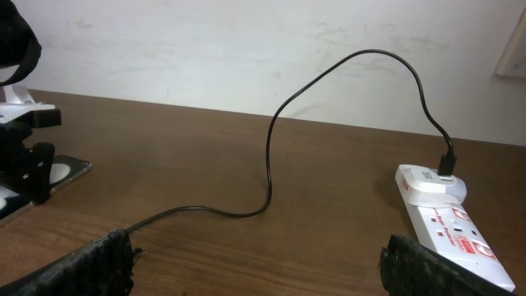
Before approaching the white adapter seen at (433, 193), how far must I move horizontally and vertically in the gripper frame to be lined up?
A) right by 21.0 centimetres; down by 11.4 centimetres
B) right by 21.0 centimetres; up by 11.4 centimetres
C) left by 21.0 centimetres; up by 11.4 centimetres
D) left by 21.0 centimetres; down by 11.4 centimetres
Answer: A
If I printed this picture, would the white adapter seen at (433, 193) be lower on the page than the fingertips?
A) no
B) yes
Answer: A
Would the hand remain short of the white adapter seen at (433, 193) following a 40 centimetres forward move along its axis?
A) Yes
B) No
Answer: B
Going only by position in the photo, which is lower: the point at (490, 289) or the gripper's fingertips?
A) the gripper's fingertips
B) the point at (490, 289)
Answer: B
